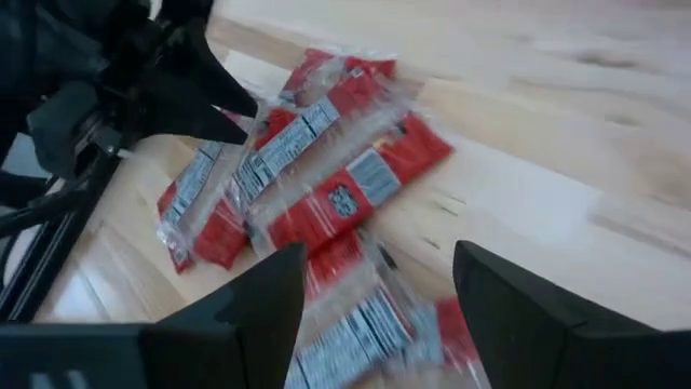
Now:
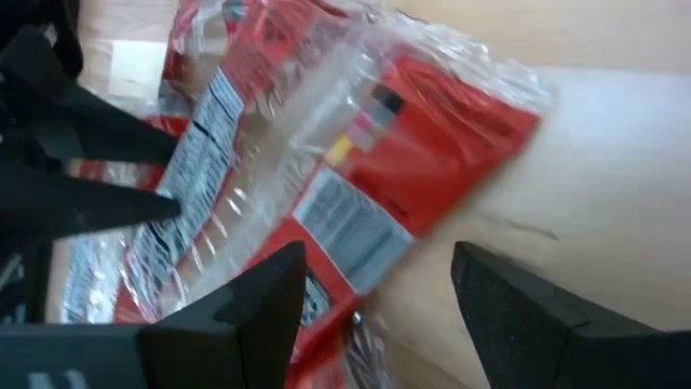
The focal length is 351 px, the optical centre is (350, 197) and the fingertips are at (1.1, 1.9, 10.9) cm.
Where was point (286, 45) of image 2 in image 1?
[364, 97]
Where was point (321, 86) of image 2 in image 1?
[377, 116]
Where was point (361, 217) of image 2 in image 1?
[381, 171]
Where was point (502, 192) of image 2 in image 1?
[439, 178]
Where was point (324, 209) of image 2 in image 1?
[363, 166]
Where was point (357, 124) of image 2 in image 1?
[389, 135]
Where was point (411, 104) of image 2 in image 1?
[411, 132]
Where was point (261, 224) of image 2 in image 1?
[327, 169]
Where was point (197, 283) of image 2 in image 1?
[277, 198]
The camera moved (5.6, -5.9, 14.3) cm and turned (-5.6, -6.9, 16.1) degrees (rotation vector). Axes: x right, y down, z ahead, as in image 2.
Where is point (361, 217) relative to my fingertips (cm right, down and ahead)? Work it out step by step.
In image 1: (381, 171)
Lens distortion: small
Corrected for the turn = (381, 171) rotated by (5.6, 6.9, -16.1) degrees = (411, 122)
Shift in y = 122 - 217 = -95 px
Pixels from centre = 122 - 197 = -75 px
Depth = (focal length * move down - pixels from centre * move ahead) / shift = (351 * (-5.9) - (-75) * 14.3) / (-95) = (-2070.9 - (-1072.5)) / (-95) = -998.4 / (-95) = 10.5 cm
Right of the camera = (x - centre x) * depth / focal length = (361 - 350) * 10.5 / 351 = 0.3 cm
Down from the camera = (y - centre y) * depth / focal length = (217 - 197) * 10.5 / 351 = 0.6 cm
From the fingertips = (right, down, depth) - fingertips = (0.3, 0.6, 10.5) - (1.1, 1.9, 10.9) = (-0.8, -1.3, -0.4) cm
Between the fingers? maybe
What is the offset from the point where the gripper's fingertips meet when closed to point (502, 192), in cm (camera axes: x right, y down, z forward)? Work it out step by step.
In image 1: (439, 178)
Lens distortion: small
Corrected for the turn = (439, 178) rotated by (5.6, 6.9, -16.1) degrees = (472, 111)
Shift in y = 111 - 192 = -81 px
Pixels from centre = 111 - 197 = -86 px
Depth = (focal length * move down - pixels from centre * move ahead) / shift = (351 * (-5.9) - (-86) * 14.3) / (-81) = (-2070.9 - (-1229.8)) / (-81) = -841.1 / (-81) = 10.4 cm
Right of the camera = (x - centre x) * depth / focal length = (502 - 350) * 10.4 / 351 = 4.5 cm
Down from the camera = (y - centre y) * depth / focal length = (192 - 197) * 10.4 / 351 = -0.1 cm
From the fingertips = (right, down, depth) - fingertips = (4.5, -0.1, 10.4) - (1.1, 1.9, 10.9) = (3.4, -2.0, -0.5) cm
Between the fingers? no
